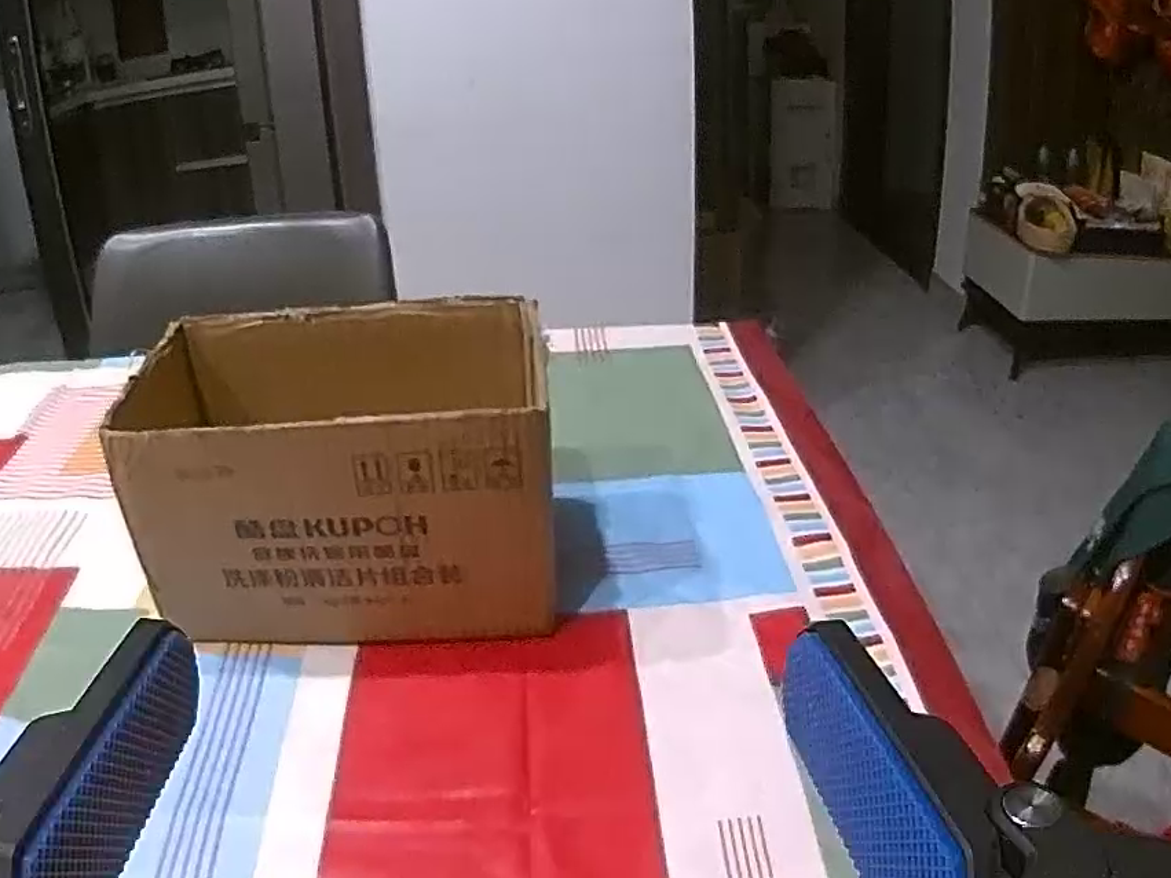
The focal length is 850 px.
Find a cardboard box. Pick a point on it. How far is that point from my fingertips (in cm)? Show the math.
Where the fingertips would meet: at (497, 622), depth ≈ 12.9 cm
Cardboard box: at (313, 474), depth ≈ 41.4 cm
Ahead = object depth − fingertip depth = 41.4 − 12.9 = 28.5 cm
Right of the fingertips ≈ -8.9 cm
Down from the fingertips ≈ 0.6 cm
Total distance = √(ahead² + right² + down²) = √(28.5² + (-8.9)² + 0.6²) = 29.9 cm
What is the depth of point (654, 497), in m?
0.586
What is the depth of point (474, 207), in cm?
157.2
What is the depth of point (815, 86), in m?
3.279
